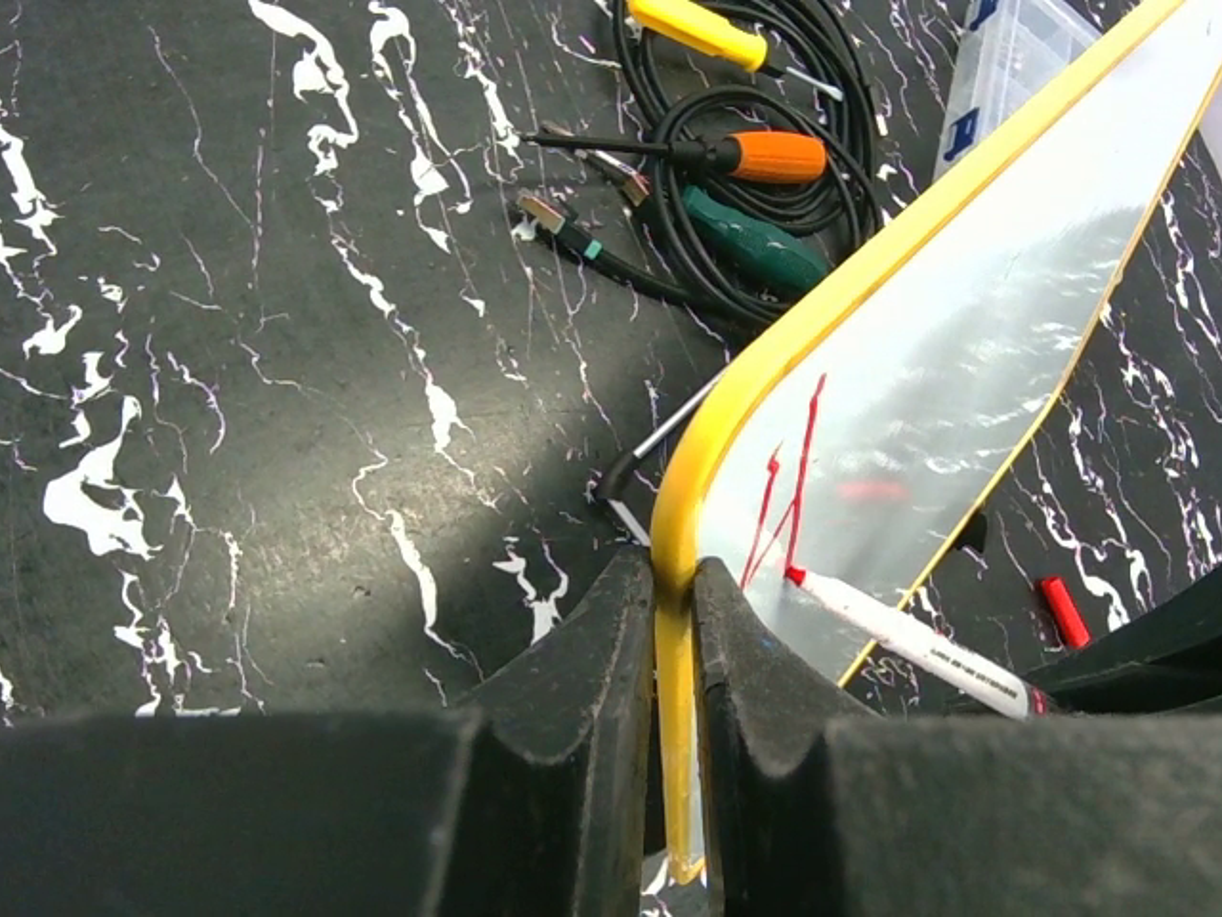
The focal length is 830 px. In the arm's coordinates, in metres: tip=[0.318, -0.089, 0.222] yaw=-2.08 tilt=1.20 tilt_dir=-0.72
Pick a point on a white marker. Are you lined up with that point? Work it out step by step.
White marker: pixel (904, 635)
Spot straight below the gripper: (426, 635)
Gap right in the picture: about 0.080 m
Gap up in the picture: about -0.008 m
Picture right, in the arm's axes = (cos(yaw), sin(yaw)) = (cos(-2.08), sin(-2.08)) = (-0.487, -0.873)
Picture up, in the arm's axes = (-sin(yaw), cos(yaw)) = (0.873, -0.487)
Move = gap right * picture right + gap up * picture up = 0.080 * (-0.487, -0.873) + (-0.008) * (0.873, -0.487) = (-0.046, -0.066) m
Target = tip + move = (0.318, -0.089) + (-0.046, -0.066) = (0.272, -0.155) m
Distance to move = sqrt((-0.046)^2 + (-0.066)^2) = 0.080 m
Lined up (within 0.02 m)? 0.080 >= 0.02, so no
